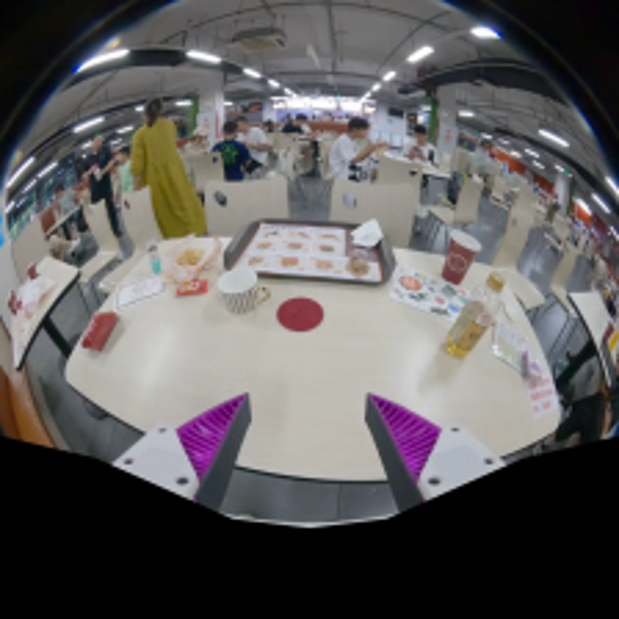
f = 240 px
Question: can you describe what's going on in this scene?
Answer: a gripper with purple-lined fingers is reaching over a pale table in a busy indoor dining area. the table holds a tray with a printed paper liner, cups, a bottle and some bits of packaging. people are sitting and standing among the chairs and tables behind it.

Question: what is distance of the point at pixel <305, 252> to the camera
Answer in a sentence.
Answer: Its depth is about 61.5 cm.

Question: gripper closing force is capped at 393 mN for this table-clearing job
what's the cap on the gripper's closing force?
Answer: 393 mN

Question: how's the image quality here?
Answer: it's a bright but fairly low-res fisheye shot, so the small details look soft.

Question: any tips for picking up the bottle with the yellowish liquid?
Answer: grip the body gently and keep it upright

